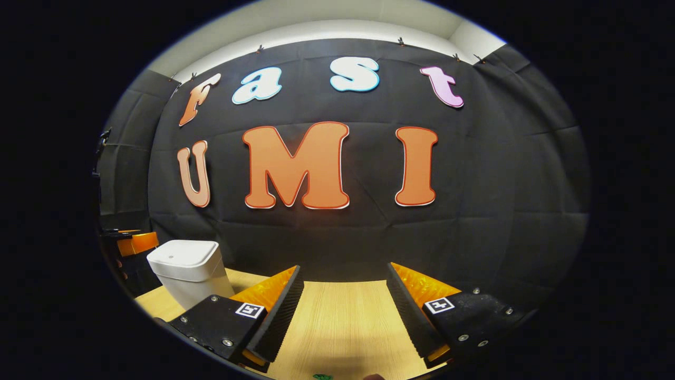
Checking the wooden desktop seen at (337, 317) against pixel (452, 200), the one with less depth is the wooden desktop seen at (337, 317).
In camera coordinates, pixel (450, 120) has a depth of 20.4 in.
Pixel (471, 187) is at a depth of 21.5 in.
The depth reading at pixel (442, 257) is 22.8 in.
